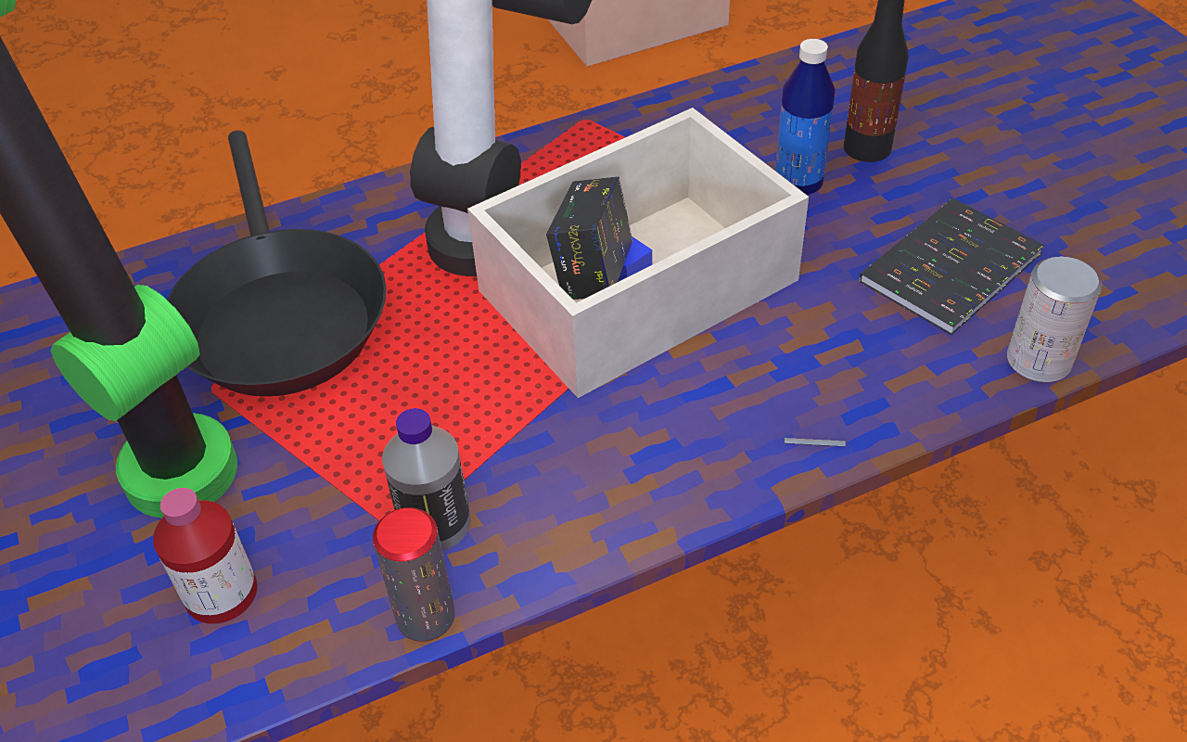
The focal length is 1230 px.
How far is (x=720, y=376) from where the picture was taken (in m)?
1.287

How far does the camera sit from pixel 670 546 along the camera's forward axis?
1.144 meters

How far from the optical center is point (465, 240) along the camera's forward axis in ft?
4.559

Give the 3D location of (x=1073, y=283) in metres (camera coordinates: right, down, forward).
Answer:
(0.466, -0.085, 1.190)

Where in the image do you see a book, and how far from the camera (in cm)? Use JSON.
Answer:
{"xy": [951, 265], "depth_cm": 137.1}

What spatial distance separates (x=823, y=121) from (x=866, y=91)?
0.087 meters

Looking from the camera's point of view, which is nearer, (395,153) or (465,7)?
(465,7)

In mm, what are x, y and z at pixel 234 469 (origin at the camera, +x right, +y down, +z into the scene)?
(-355, 98, 1210)

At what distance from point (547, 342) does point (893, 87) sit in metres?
0.532

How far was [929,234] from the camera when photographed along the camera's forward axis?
1.408m

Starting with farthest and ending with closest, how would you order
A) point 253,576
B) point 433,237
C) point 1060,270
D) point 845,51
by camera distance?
point 845,51, point 433,237, point 1060,270, point 253,576

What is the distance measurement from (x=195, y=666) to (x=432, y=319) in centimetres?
45.7

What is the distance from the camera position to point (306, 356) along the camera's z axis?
131.9 cm

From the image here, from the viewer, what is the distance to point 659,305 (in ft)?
4.119

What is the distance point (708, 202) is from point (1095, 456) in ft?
2.951

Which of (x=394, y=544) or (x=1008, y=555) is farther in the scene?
(x=1008, y=555)

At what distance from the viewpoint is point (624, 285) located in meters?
1.210

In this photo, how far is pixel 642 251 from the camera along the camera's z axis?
1357 mm
